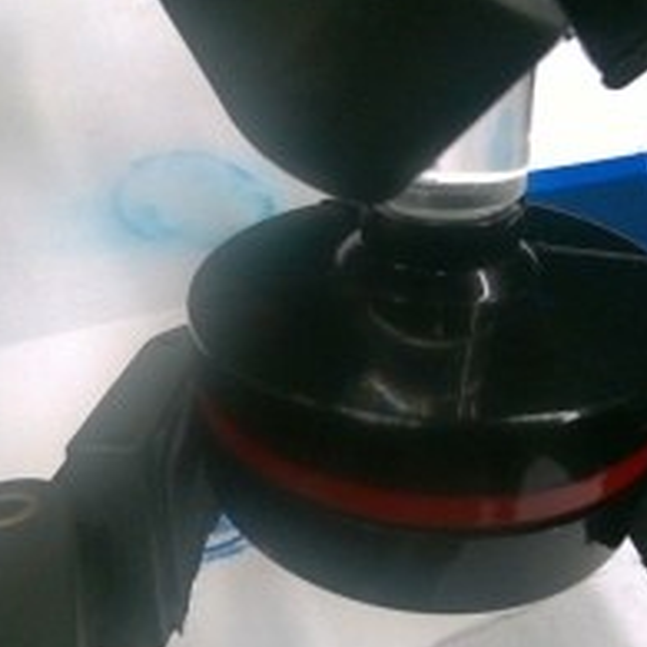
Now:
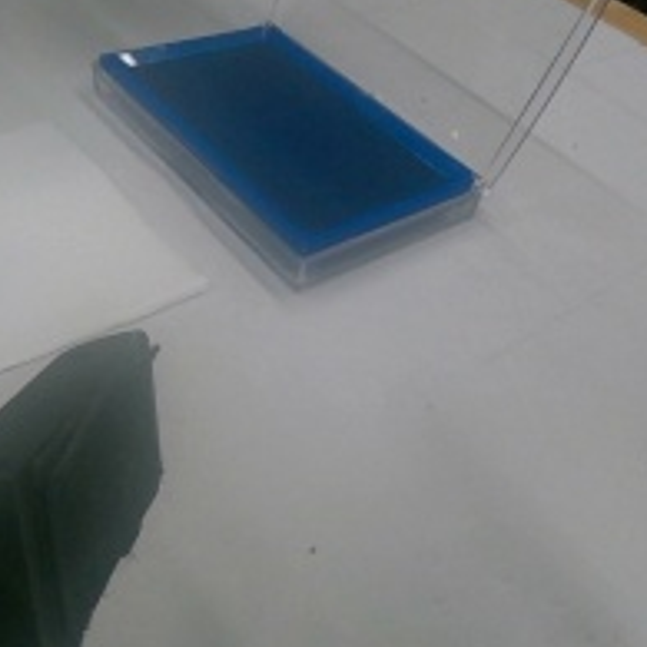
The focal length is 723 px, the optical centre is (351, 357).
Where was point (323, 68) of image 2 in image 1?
out of view
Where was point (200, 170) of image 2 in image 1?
hidden
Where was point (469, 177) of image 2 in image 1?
out of view
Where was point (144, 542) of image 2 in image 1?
out of view
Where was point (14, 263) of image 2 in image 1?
hidden
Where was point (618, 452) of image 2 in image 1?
out of view
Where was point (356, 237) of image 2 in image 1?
out of view
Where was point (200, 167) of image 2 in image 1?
hidden
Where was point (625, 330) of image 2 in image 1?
out of view
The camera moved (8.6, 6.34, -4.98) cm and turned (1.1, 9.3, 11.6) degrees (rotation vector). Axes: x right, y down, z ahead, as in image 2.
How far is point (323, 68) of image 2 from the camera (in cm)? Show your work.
In image 1: out of view, so can't triangulate
Depth by eye ~ 30.6 cm
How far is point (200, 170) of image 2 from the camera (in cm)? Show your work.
In image 1: hidden, so can't triangulate
Depth by eye ~ 25.1 cm
